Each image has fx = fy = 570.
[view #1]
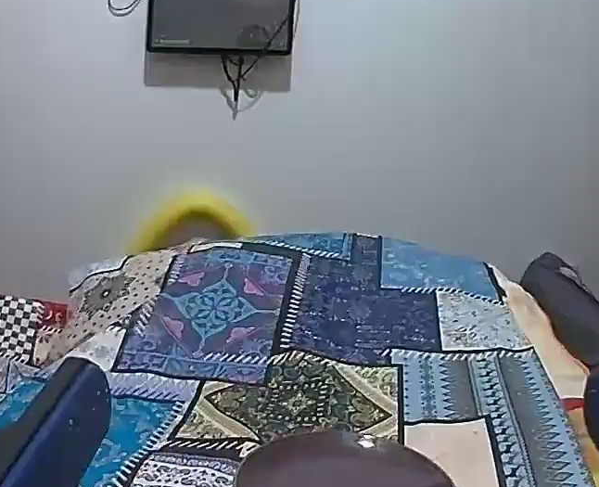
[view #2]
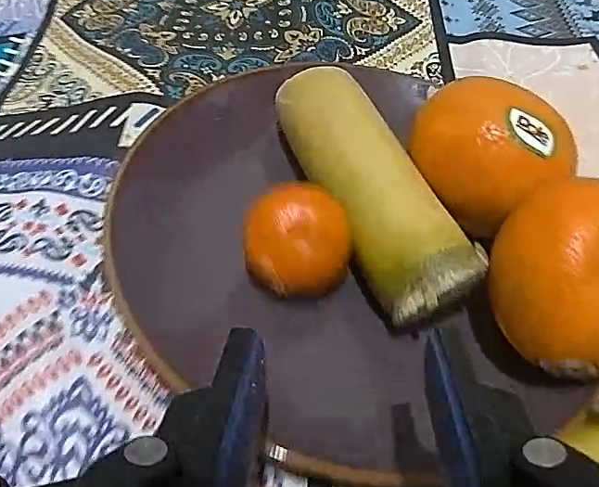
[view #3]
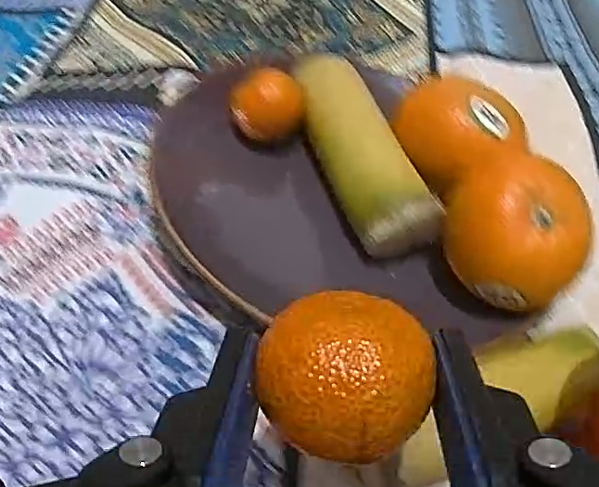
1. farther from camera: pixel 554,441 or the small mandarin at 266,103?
small mandarin at 266,103
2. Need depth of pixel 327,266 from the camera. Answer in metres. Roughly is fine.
0.2
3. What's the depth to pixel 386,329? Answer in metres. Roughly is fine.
0.1
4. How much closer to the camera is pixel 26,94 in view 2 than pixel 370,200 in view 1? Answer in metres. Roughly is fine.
1.4
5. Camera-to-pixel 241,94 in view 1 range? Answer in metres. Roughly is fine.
1.5
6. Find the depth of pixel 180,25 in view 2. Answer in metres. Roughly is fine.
0.3
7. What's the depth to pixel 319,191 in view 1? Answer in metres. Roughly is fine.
1.7
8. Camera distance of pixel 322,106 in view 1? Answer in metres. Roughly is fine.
1.6
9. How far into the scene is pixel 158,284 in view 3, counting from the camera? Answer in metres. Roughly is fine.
0.2
